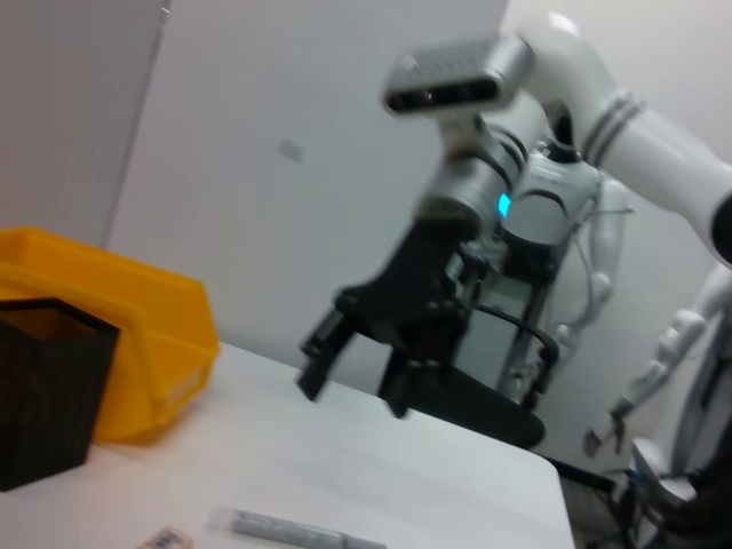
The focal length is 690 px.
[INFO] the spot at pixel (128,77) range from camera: 879 millimeters
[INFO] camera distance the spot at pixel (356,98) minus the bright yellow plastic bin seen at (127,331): 335 millimeters
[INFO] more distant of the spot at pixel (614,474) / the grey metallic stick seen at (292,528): The spot at pixel (614,474)
